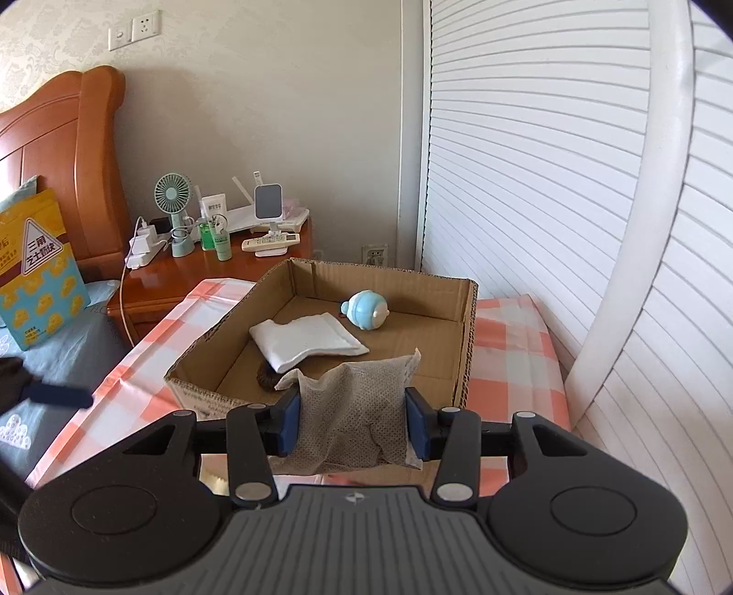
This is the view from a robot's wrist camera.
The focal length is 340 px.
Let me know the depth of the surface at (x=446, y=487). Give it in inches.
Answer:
2.4 in
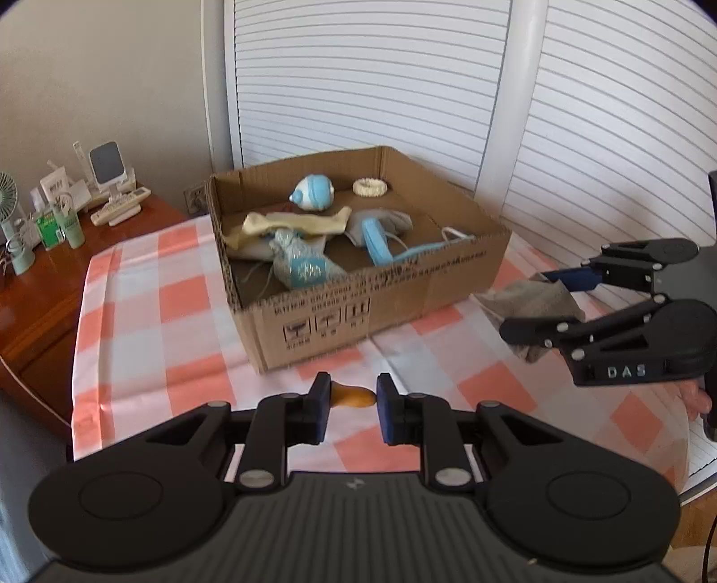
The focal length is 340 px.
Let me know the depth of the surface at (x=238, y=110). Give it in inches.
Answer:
30.9 in
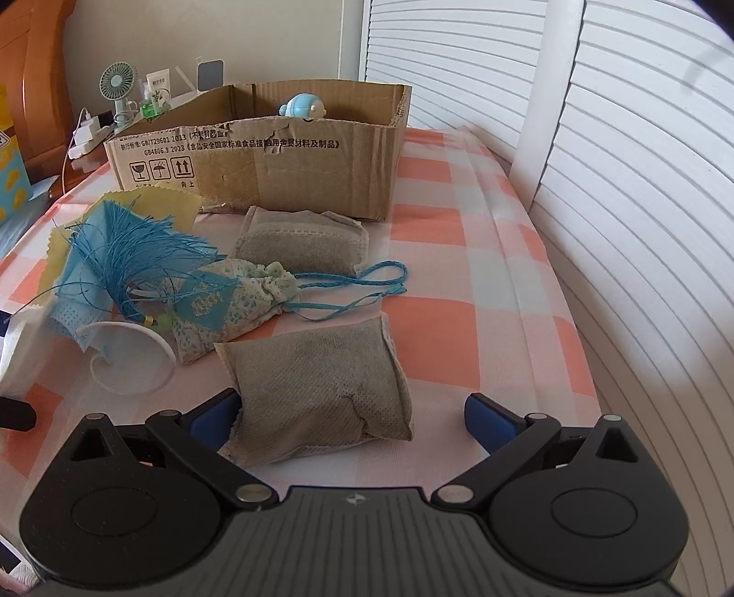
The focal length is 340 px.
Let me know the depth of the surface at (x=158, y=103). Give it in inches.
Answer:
21.3 in
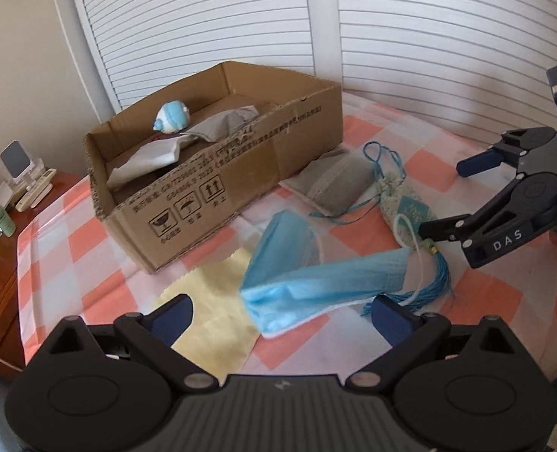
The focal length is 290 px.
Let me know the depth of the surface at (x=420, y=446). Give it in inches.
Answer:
1.4 in
